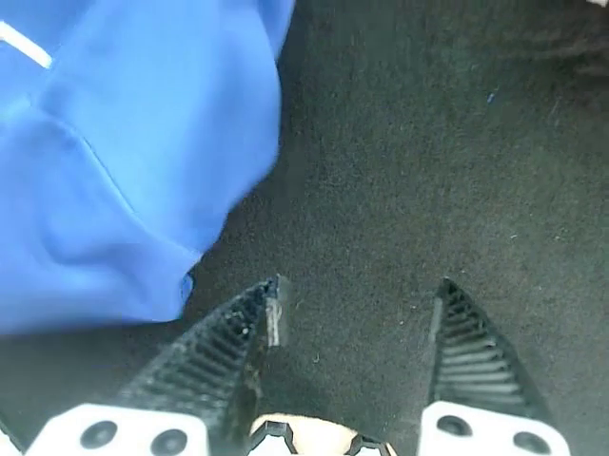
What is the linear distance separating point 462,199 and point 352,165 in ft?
0.175

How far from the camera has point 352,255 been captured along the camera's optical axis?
0.209m

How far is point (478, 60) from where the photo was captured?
0.180 metres

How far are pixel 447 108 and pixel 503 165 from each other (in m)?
0.037

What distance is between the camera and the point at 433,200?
0.199 metres

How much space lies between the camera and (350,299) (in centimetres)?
21.6

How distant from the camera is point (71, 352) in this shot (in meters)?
0.231

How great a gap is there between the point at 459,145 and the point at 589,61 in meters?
0.061

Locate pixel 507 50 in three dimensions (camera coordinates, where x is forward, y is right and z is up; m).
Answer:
(0.178, 0.079, 0.074)

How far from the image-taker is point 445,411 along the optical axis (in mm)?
78

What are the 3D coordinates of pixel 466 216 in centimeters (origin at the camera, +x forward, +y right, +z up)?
(20.1, 7.0, 0.6)

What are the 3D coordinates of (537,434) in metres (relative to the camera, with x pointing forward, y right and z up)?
(0.073, 0.038, -0.035)

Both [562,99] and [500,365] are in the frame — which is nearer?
[500,365]

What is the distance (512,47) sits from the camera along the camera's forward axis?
6.99 inches

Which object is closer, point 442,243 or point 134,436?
point 134,436

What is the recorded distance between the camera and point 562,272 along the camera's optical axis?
20.8cm

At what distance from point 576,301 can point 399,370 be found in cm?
9.4

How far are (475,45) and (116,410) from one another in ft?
0.589

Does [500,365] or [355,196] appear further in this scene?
[355,196]

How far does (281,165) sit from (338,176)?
1.05 inches

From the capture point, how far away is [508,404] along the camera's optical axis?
8.3 centimetres
